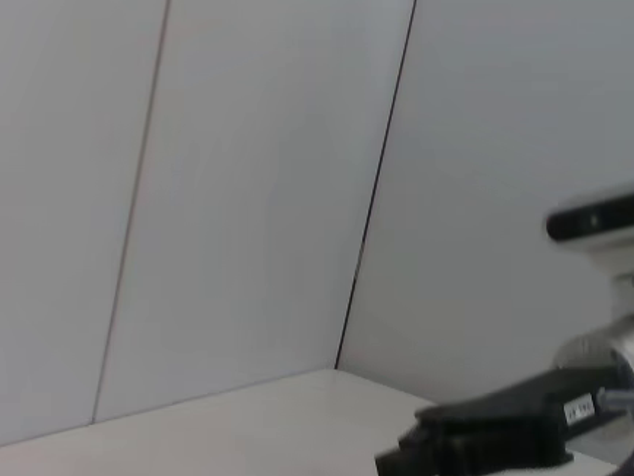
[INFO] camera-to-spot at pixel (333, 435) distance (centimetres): 78.4
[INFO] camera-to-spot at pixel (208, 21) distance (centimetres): 68.4
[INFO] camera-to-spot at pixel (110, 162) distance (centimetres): 62.8
